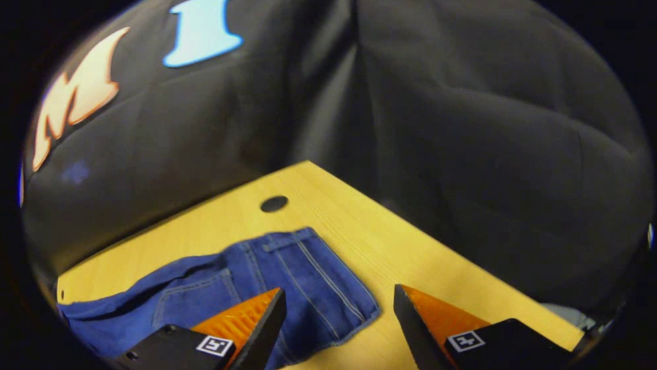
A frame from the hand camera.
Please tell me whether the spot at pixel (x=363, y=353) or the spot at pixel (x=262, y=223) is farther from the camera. The spot at pixel (x=262, y=223)
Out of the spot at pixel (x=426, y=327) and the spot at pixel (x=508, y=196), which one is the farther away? The spot at pixel (x=508, y=196)
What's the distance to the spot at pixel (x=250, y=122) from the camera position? About 43.0 centimetres
